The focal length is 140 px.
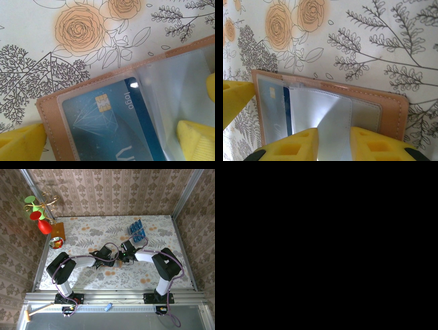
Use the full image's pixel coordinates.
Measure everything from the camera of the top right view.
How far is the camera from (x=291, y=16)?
112 millimetres

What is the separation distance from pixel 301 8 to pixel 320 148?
11.5cm

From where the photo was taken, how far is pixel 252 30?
0.498 ft

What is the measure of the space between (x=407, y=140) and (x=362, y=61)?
0.053 metres

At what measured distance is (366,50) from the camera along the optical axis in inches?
3.21

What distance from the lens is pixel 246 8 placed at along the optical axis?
150 millimetres

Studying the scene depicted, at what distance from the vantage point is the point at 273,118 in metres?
0.153

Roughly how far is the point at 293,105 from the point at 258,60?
0.240 feet

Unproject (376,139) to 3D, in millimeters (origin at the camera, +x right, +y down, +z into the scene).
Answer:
(25, 31, 72)

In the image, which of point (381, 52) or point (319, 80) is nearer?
point (381, 52)

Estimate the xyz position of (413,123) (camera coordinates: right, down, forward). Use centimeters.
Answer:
(4.5, 2.4, 7.4)

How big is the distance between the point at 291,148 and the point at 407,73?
0.239ft

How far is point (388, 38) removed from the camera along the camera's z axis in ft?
0.240

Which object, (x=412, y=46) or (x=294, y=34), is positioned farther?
(x=294, y=34)

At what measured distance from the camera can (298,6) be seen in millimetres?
106

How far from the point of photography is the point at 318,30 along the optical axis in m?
0.099

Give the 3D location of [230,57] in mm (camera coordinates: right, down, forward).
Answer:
(-145, -33, 201)

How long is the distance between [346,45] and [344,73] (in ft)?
0.062

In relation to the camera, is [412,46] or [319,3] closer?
[412,46]

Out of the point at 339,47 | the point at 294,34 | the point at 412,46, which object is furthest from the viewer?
the point at 294,34

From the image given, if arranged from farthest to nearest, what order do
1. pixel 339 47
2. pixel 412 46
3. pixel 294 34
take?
pixel 294 34 → pixel 339 47 → pixel 412 46

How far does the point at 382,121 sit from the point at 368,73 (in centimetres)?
3.0

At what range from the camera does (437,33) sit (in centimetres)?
6.1
